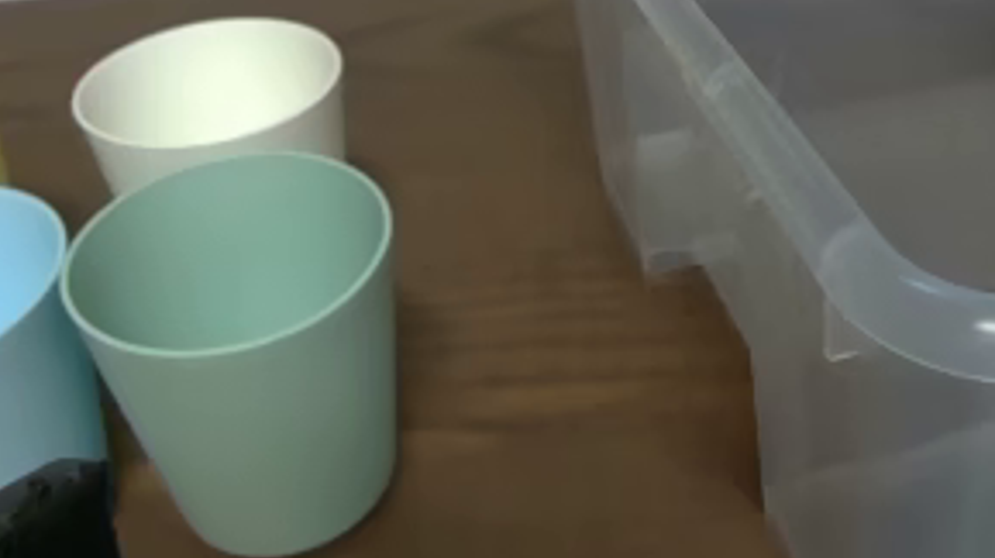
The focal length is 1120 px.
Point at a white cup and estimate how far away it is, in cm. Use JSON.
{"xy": [222, 91], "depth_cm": 36.5}
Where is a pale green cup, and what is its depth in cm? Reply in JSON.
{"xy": [228, 266], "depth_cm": 30.8}
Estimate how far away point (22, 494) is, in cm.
8.3
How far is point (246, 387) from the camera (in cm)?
24.4
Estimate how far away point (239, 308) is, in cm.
31.3
